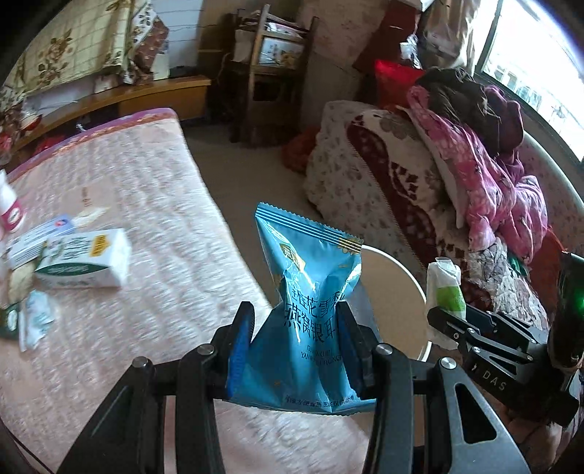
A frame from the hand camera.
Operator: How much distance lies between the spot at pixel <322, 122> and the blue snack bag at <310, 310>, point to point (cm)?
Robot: Around 80.5 cm
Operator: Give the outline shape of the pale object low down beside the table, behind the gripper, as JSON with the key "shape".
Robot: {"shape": "round"}
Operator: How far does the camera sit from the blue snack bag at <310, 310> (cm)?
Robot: Around 10.9 cm
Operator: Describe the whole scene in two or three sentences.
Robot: A black gripper holds a shiny blue packet beside a table with a pale patterned cover. A box and other small items sit on the left of the table, while fabrics are piled up on the right near a bright window. A wooden chair and a wooden bench stand in the background.
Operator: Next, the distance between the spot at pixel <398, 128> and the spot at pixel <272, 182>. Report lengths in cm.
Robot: Around 67.7 cm
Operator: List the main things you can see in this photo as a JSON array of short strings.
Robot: ["black gripper", "shiny packet", "table with patterned cover", "box", "bottle", "wooden chair", "wooden bench", "pile of fabrics", "round container", "window"]
